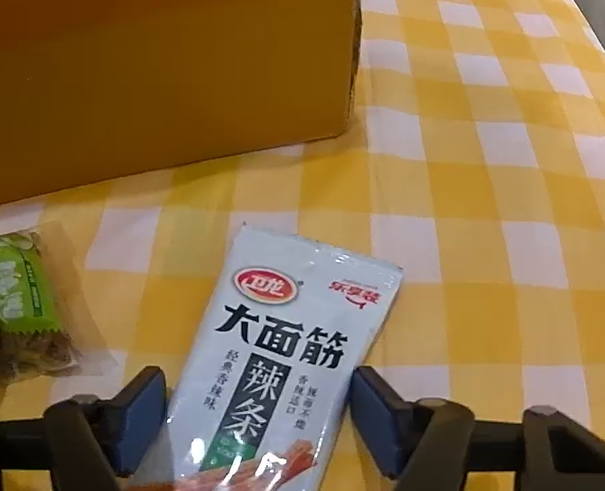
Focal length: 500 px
Question: Tell me how far into the scene the spot at 446,241 sits, measured from the camera. (Unit: metres)
Answer: ~0.195 metres

Question: What's the depth of the spot at 534,416 in this frame in metres?
Answer: ~0.089 metres

Question: Work out how far the spot at 93,490 is from the spot at 434,460. (Unit: metres)
Answer: ~0.052 metres

Question: please estimate depth for the spot at 557,143
(Unit: metres)
Answer: ~0.230 metres

Question: Can you measure the spot at 557,143 to the spot at 534,416 in metres?
Answer: ~0.184 metres

Question: What is the depth value of the spot at 93,490 in metres?
Answer: ~0.062 metres

